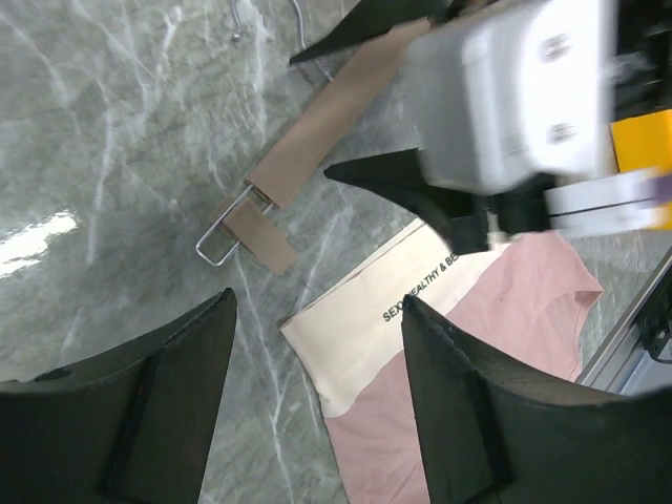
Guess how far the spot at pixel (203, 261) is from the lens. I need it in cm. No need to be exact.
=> 25
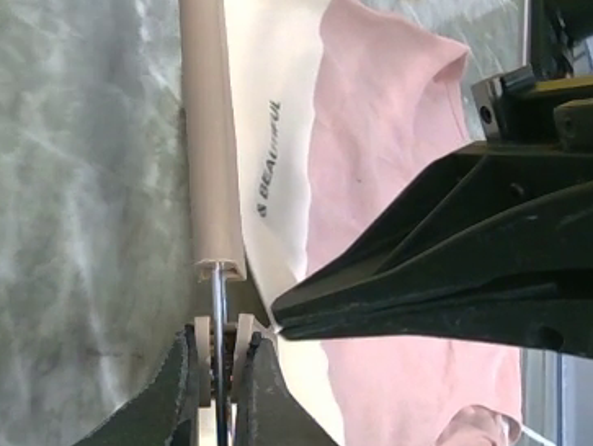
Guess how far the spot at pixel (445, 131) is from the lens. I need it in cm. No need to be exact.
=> 42
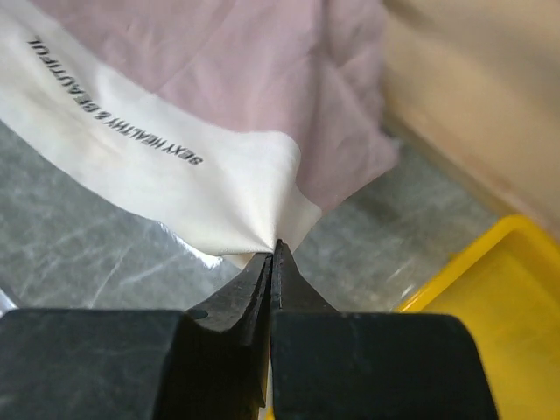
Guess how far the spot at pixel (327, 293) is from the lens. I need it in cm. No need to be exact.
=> 38
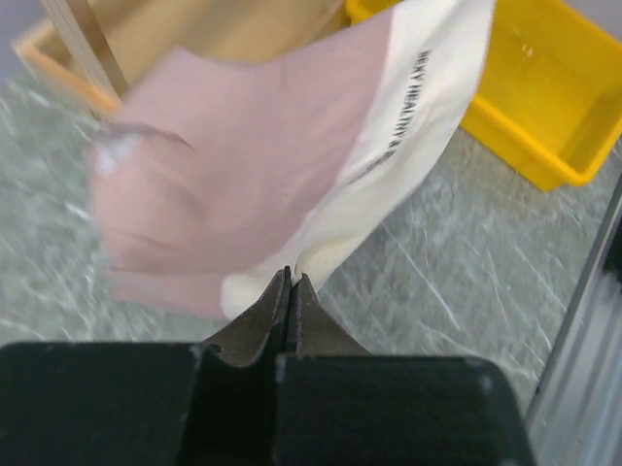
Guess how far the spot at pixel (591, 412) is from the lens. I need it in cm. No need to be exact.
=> 41
